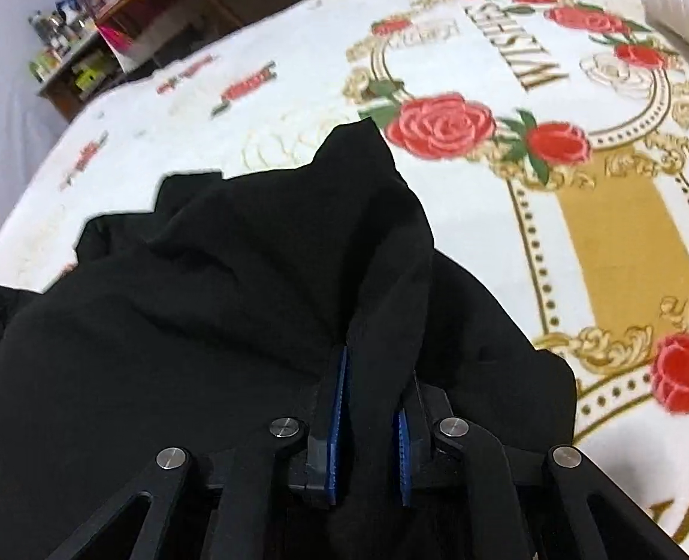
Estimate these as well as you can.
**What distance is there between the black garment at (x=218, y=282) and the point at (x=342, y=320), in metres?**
About 0.070 metres.

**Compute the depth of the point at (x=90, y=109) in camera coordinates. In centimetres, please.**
About 89.3 centimetres.

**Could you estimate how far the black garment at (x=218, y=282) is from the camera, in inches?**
About 6.8 inches.

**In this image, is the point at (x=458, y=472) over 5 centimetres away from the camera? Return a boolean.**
True

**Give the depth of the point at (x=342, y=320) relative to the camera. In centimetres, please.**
About 14.1 centimetres.

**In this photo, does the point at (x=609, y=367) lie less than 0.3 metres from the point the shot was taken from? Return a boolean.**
True

